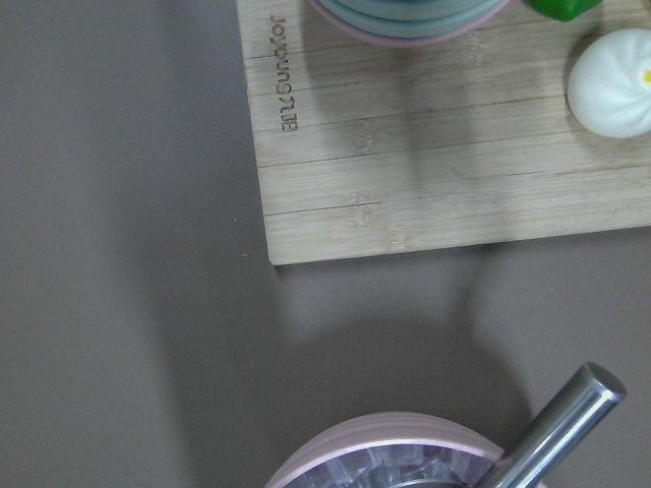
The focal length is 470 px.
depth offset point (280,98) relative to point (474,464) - 4.2 cm.
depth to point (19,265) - 33.5 cm.
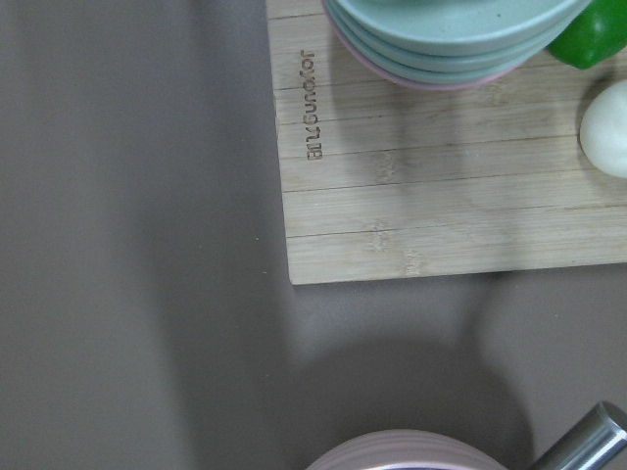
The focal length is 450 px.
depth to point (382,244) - 30.7 cm.
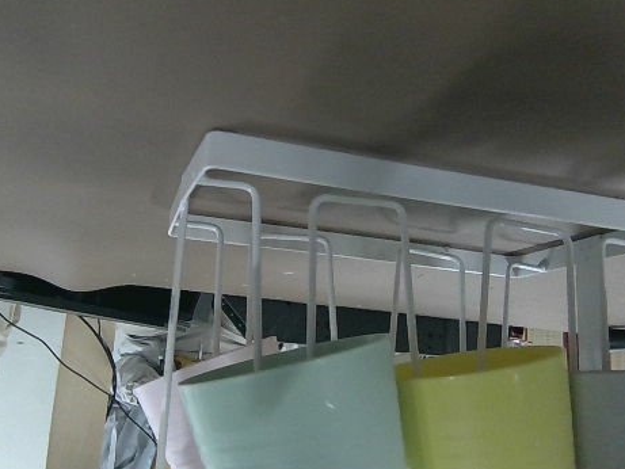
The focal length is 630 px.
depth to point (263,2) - 15.1 cm.
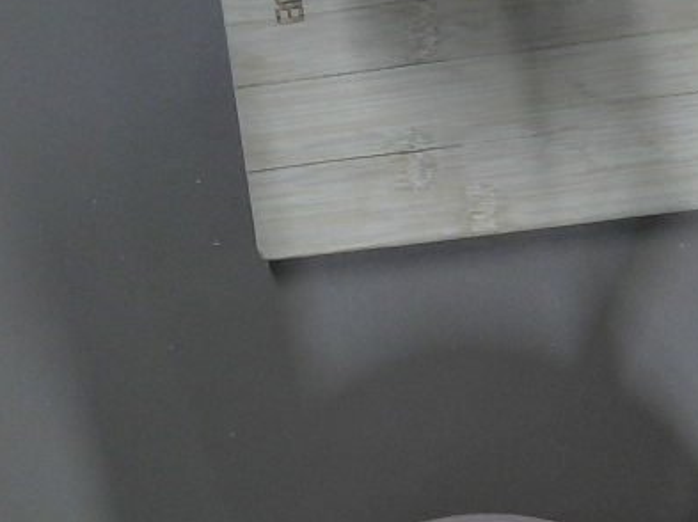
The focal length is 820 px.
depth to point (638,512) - 32.6 cm.
